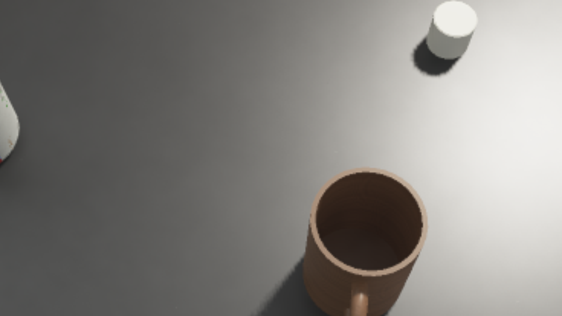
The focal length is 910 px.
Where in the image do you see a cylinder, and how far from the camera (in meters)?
(451, 29), 0.665 meters

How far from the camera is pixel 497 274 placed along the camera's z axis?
61.8 cm

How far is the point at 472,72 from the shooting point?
2.250 feet

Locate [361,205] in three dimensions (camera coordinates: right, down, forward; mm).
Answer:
(51, 30, 589)

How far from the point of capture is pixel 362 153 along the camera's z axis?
65.5 centimetres

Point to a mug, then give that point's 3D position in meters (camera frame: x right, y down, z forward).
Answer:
(362, 238), at (0.055, 0.055, 0.622)

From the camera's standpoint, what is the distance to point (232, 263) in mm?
616

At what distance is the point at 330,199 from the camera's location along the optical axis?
563mm

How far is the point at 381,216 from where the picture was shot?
1.951ft

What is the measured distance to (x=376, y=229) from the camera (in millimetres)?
617

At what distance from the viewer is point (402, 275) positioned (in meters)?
0.537
